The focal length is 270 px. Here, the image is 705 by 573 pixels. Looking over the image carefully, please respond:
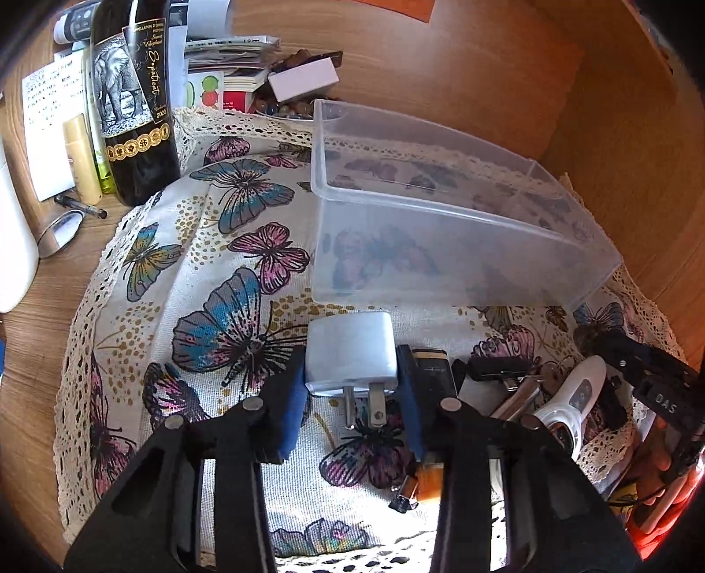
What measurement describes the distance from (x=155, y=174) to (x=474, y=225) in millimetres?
244

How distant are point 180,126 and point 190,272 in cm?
17.0

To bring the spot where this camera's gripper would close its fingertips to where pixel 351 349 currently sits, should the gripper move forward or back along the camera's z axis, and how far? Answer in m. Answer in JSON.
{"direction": "back", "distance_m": 0.032}

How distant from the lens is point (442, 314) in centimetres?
16.1

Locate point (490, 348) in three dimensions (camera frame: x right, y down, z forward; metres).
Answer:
(0.087, 0.040, 0.152)

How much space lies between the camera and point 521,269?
14.2cm

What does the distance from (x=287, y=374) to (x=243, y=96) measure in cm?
25.5

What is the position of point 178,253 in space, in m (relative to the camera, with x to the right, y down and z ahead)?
(-0.111, -0.020, 0.146)

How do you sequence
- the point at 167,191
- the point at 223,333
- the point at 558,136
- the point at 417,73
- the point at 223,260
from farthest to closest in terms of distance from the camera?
the point at 558,136 → the point at 417,73 → the point at 167,191 → the point at 223,260 → the point at 223,333

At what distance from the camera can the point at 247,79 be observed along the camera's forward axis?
0.188 metres

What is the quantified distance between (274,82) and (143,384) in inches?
11.33

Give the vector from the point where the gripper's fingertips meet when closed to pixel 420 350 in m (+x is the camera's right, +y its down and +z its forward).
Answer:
(0.035, -0.001, 0.002)

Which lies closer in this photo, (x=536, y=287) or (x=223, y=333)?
(x=223, y=333)

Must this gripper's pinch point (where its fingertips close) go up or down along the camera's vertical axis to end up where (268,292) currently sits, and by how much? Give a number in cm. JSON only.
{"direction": "up", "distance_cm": 3.1}

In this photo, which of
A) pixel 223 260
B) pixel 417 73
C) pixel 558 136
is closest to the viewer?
pixel 223 260

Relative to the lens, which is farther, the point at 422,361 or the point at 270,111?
the point at 270,111

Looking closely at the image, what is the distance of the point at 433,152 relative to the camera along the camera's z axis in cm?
24.2

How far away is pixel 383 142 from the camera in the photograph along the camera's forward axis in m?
0.232

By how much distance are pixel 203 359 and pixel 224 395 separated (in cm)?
2.0

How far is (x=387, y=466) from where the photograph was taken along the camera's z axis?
0.325 feet

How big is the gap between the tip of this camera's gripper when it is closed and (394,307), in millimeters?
41

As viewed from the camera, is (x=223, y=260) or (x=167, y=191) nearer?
(x=223, y=260)

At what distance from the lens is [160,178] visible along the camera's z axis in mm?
181

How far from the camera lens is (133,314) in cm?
11.0

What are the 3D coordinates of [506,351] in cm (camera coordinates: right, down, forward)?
(10.0, 4.3, 15.3)

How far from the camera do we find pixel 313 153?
110 mm

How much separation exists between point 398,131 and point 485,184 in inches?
5.15
